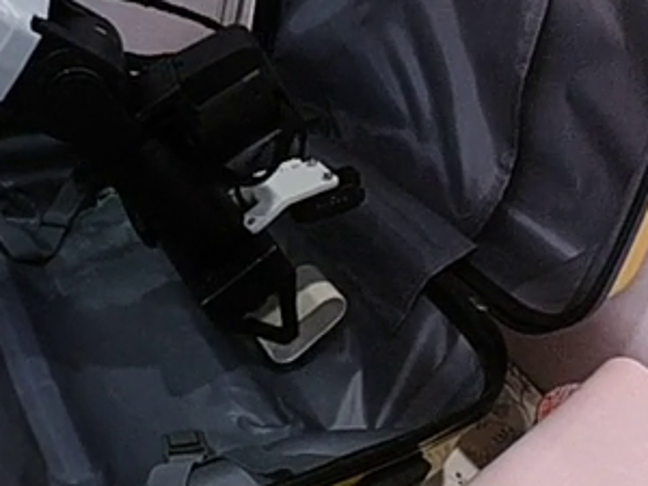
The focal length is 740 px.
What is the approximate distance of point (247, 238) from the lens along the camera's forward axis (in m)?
0.481

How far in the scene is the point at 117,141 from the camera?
0.403 meters

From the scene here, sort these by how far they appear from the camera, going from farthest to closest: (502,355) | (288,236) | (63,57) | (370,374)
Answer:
(288,236) → (370,374) → (502,355) → (63,57)

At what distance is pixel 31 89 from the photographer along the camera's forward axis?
1.184 feet

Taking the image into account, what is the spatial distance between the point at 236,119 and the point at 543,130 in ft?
0.862

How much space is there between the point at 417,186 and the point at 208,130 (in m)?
0.262

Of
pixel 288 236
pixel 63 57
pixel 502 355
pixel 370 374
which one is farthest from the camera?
pixel 288 236

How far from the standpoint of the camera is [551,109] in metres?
0.556

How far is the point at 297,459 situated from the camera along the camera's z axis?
0.431m

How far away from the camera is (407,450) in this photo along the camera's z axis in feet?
1.324

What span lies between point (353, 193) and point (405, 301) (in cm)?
9.0

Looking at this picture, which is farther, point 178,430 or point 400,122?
point 400,122

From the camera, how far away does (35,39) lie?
1.140 ft

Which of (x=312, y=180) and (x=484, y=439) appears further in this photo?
(x=484, y=439)

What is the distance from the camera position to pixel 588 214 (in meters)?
0.545

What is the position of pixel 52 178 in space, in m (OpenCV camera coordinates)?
(-0.243, -0.058, 0.629)

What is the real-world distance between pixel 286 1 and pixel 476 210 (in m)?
0.270

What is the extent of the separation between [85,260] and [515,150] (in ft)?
1.216

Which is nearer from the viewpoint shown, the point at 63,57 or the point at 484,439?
the point at 63,57

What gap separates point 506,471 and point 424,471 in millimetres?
71

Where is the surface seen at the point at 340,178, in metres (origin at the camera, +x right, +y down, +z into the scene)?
(0.012, -0.046, 0.525)

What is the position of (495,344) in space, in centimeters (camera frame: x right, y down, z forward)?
(11.7, 6.8, 48.8)

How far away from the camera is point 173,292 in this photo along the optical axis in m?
0.593
